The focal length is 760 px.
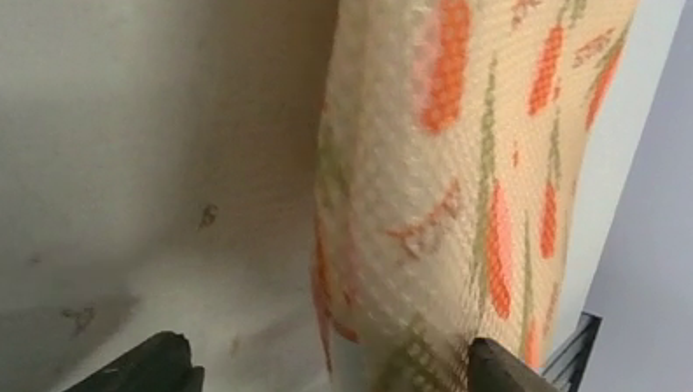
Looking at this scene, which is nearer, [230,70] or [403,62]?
[403,62]

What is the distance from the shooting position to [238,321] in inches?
7.59

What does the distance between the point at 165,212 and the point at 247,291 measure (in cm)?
4.3

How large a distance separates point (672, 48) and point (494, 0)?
20.75 inches

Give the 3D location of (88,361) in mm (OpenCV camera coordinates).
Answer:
(-52, 34, 151)

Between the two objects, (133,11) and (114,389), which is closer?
(114,389)

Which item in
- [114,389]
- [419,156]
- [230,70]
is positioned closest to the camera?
[114,389]

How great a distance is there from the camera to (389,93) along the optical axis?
12.5cm

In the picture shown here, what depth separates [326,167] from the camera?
0.437 feet

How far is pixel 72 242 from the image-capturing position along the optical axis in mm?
138

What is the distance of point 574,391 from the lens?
0.677 meters

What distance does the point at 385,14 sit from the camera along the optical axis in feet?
0.400

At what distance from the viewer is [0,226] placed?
0.124m

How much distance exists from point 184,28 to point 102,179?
0.032m

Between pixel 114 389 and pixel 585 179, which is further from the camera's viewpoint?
pixel 585 179

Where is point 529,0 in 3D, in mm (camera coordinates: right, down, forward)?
(36, -38, 154)

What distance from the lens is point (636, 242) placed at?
0.641 m

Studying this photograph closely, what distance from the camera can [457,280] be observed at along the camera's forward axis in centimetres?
13.9

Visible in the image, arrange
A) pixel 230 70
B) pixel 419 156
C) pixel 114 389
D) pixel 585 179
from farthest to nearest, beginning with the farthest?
pixel 585 179, pixel 230 70, pixel 419 156, pixel 114 389

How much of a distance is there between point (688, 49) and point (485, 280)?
1.702ft

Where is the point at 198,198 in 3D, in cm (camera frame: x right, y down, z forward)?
(-3.2, 0.1, 16.5)

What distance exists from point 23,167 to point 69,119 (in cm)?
1.1

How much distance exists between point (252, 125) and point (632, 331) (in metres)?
0.572
